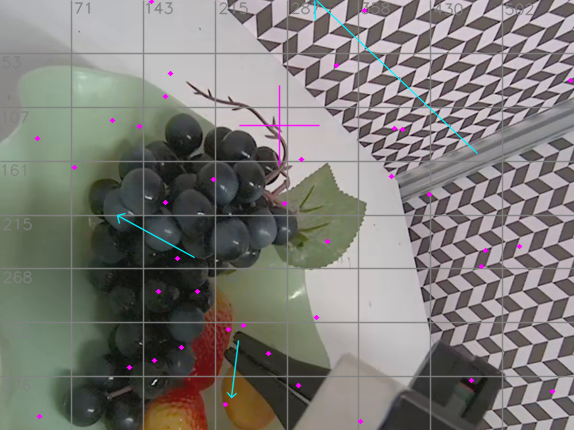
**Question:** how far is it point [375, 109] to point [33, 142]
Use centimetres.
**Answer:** 57.9 cm

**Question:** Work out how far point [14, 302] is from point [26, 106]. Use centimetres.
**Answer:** 7.6 cm

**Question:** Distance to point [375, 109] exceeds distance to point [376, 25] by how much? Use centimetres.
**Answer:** 12.4 cm

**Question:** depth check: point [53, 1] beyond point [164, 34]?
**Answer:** no

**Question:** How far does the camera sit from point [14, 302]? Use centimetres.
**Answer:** 20.9 cm

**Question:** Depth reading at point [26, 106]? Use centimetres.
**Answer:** 19.1 cm

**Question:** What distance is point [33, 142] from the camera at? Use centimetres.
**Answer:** 20.2 cm

